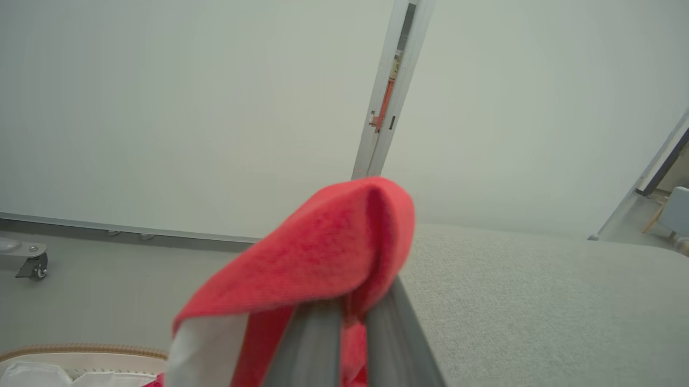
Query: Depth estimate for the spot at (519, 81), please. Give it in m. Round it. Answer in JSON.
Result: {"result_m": 0.65}
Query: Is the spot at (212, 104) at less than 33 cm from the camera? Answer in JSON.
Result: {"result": false}
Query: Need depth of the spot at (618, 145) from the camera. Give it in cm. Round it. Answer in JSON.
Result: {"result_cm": 77}
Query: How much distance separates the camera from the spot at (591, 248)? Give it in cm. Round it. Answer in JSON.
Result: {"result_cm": 54}
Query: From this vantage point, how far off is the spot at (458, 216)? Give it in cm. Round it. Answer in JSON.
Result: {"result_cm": 84}
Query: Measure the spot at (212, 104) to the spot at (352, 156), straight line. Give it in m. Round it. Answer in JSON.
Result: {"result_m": 0.35}
